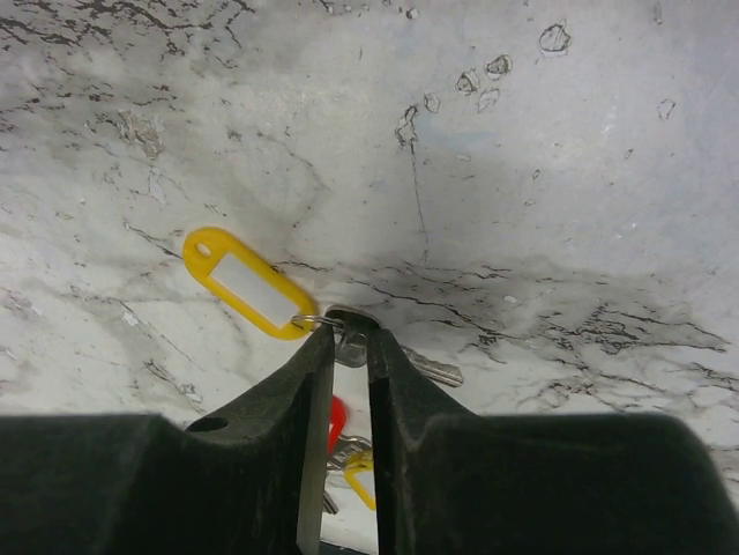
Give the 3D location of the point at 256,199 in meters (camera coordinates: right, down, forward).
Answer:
(-0.033, -0.023, 0.130)

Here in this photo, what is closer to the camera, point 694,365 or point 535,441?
point 535,441

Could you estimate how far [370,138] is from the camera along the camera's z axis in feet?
0.369

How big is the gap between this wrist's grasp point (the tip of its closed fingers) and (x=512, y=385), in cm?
5.8

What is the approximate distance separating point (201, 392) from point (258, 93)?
134mm

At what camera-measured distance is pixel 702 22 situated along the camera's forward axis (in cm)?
8.6

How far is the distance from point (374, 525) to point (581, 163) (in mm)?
211

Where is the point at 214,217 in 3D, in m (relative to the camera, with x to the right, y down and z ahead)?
(-0.048, -0.019, 0.137)

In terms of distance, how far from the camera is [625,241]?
0.116m

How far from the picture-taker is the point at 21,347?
20.2 cm

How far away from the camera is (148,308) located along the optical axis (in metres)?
0.168

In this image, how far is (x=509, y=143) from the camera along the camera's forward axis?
107 mm

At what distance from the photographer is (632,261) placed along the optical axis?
0.119 metres

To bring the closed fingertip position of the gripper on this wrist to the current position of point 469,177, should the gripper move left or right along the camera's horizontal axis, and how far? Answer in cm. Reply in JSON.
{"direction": "right", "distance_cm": 3.1}

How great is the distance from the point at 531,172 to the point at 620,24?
34 mm

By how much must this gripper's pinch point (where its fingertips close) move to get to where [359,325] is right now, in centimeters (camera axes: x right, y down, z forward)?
(0.3, -0.3, 0.1)

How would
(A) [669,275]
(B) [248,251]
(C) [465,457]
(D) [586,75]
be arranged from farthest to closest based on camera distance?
1. (B) [248,251]
2. (A) [669,275]
3. (D) [586,75]
4. (C) [465,457]

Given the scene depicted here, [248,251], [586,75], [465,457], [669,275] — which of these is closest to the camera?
[465,457]

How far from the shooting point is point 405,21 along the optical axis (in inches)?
3.76

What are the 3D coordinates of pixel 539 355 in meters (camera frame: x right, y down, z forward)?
(0.054, 0.024, 0.144)

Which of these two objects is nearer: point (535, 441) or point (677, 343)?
point (535, 441)

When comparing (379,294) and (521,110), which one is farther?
(379,294)

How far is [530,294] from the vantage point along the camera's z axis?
0.131 meters

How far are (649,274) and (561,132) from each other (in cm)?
4.8

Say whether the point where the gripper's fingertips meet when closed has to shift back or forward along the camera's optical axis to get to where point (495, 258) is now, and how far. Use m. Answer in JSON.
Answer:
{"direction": "back", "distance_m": 0.023}

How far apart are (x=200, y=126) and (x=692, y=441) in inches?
4.81

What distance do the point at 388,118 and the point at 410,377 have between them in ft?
0.199
